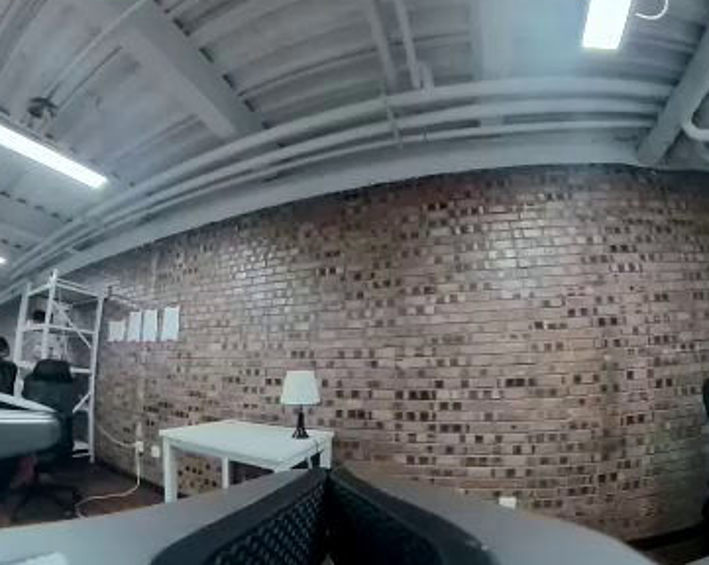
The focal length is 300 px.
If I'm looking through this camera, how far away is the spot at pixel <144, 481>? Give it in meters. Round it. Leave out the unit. 1.8
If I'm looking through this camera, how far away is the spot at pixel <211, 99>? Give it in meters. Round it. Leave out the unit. 1.6
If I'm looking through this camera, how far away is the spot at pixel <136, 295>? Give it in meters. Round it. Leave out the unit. 2.4
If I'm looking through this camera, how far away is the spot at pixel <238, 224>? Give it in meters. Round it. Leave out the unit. 2.2
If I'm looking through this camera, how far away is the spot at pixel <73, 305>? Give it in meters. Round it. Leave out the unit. 2.7
